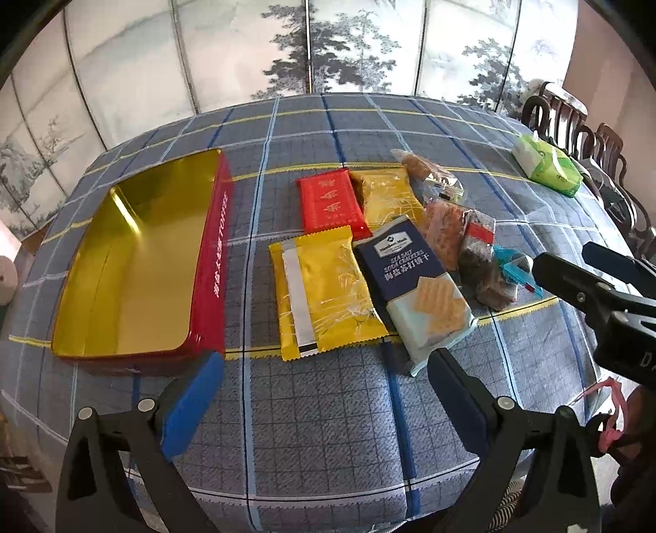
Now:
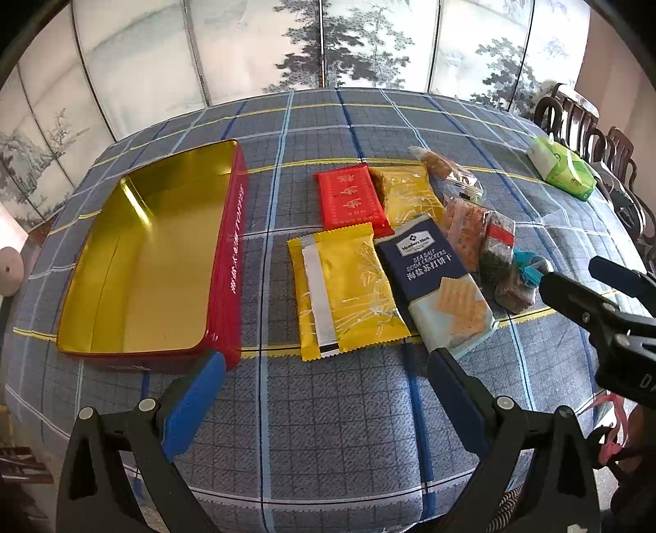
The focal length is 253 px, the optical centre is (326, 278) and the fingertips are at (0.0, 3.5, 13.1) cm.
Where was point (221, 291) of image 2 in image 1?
[204, 295]
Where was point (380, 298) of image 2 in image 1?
[358, 298]
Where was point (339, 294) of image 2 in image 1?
[318, 296]
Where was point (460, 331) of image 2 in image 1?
[438, 329]
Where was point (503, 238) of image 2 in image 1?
[482, 236]
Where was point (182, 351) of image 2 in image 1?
[166, 352]
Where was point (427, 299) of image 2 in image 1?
[404, 298]
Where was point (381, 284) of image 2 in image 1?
[358, 285]
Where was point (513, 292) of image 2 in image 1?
[494, 290]
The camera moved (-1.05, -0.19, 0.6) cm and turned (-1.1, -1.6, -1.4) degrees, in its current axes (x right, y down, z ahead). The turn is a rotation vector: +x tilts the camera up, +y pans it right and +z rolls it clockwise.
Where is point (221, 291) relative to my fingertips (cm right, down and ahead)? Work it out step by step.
Same point in image 1: (204, 295)
Lens distortion: small
With the camera's turn undone = (204, 295) rotated by (1.1, 1.6, 1.4) degrees = (212, 287)
Shift in x = 212 - 221 = -9 px, too small to triangulate
Depth ≈ 15.1 cm
Right of the camera ≈ -6.7 cm
Down from the camera ≈ 0.8 cm
Offset = (right, down, depth) - fingertips = (-6.7, 0.8, 15.1) - (0.0, 3.5, 13.1) = (-6.7, -2.7, 2.0) cm
Is that point where the fingertips would close? no
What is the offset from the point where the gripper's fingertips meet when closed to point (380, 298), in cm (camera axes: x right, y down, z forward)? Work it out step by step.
Same point in image 1: (358, 298)
Lens distortion: too large to triangulate
Depth ≈ 17.2 cm
Right of the camera = (x - centre x) * depth / focal length = (380 - 326) * 17.2 / 253 = 3.7 cm
Down from the camera = (y - centre y) * depth / focal length = (298 - 278) * 17.2 / 253 = 1.4 cm
Offset = (right, down, depth) - fingertips = (3.7, 1.4, 17.2) - (0.0, 3.5, 13.1) = (3.7, -2.1, 4.1) cm
Is that point where the fingertips would close? no
